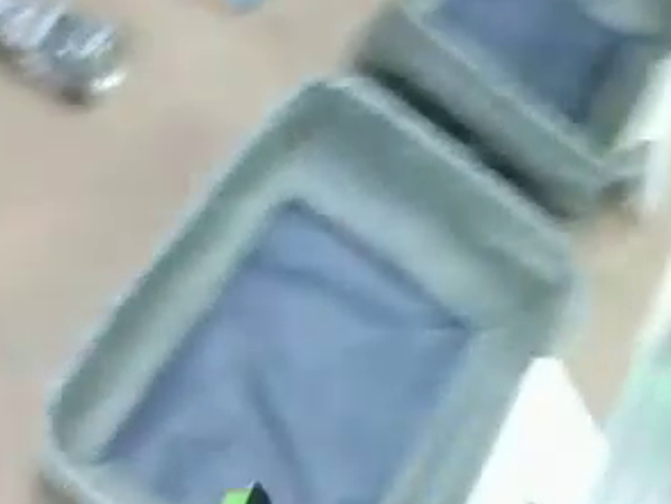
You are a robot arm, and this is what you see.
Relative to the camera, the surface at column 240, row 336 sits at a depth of 20.4 in.
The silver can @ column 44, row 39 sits 21.7 in from the camera.
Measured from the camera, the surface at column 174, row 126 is 23.2 in away.
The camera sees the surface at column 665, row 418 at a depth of 28.8 in.
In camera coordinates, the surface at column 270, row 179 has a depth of 21.5 in.
